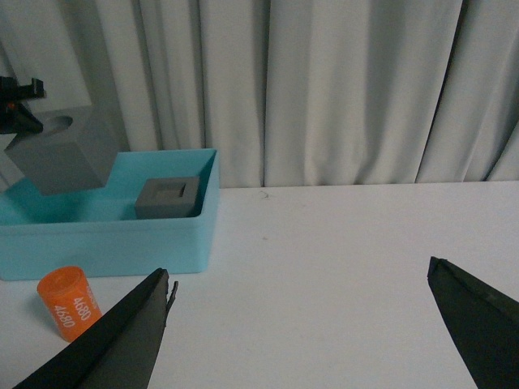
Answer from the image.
[request] What's the left-right and up-down distance between where the gripper is pointing and the orange cylinder?
[reply] Left: 0.222 metres, down: 0.190 metres
[request] How far is the orange cylinder in front of your fingers, counting only the direction they point?
[reply] Around 0.175 metres
